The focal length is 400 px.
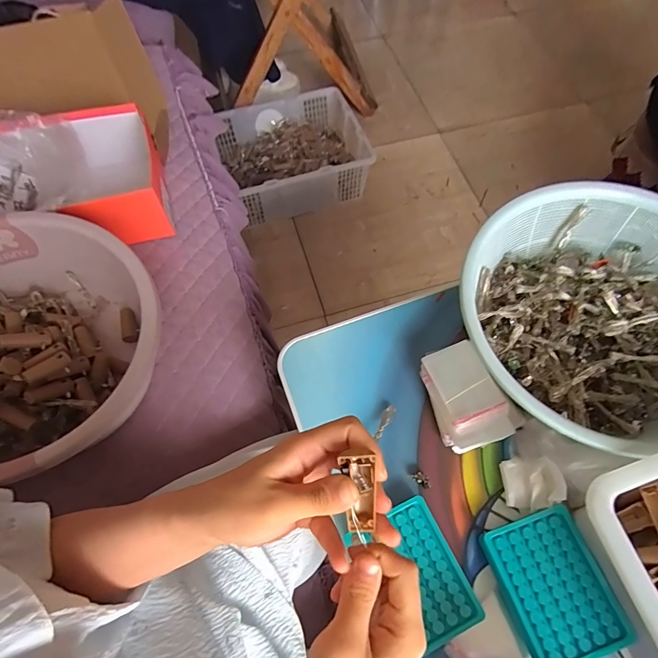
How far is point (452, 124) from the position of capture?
1507mm

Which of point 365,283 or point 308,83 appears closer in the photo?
point 365,283

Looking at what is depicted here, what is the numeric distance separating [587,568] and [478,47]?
1.857 metres

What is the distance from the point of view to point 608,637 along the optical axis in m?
0.336

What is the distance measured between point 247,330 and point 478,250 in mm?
373

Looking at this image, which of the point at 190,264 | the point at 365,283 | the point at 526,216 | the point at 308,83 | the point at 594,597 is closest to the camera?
the point at 594,597

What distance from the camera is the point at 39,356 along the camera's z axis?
508 mm

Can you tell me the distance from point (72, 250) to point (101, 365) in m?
0.162

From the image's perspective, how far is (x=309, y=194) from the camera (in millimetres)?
1218

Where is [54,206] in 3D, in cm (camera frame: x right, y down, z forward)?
(-37.3, -16.3, 58.5)

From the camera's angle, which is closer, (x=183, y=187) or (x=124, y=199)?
(x=124, y=199)

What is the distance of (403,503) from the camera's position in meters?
0.416

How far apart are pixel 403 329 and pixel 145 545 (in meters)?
0.382

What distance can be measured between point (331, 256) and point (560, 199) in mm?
776

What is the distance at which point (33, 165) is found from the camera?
69.2cm

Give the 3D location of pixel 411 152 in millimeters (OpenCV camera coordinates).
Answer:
(271, -564, 1354)

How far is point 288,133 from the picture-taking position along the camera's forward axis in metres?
1.299

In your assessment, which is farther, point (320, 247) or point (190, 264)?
point (320, 247)

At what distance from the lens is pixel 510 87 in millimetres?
1535

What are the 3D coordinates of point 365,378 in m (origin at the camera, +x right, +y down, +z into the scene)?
(0.047, 0.066, 0.501)

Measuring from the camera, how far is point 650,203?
1.554 feet

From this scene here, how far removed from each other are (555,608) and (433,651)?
12.7cm

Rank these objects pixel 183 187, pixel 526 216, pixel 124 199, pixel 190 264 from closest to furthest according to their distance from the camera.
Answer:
pixel 526 216
pixel 124 199
pixel 190 264
pixel 183 187
